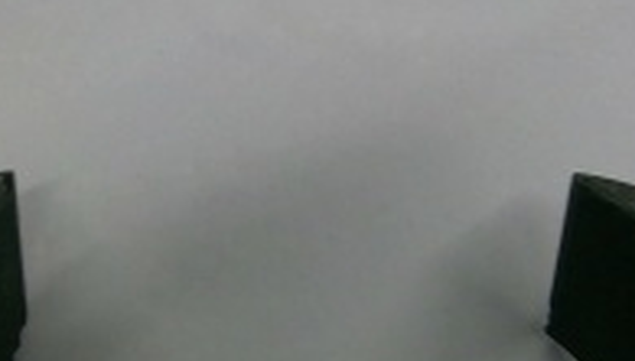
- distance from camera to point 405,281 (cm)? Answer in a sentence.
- The range from the camera to point 405,281 is 11.2 cm.
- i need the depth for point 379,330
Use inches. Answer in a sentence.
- The distance from the camera to point 379,330 is 4.3 in.
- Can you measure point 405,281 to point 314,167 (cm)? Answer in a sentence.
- The actual distance between point 405,281 and point 314,167 is close to 2.4 cm.
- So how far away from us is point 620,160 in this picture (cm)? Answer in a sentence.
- In camera coordinates, point 620,160 has a depth of 12.8 cm.
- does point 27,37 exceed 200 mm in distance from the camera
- No.
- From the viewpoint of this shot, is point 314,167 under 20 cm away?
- Yes.
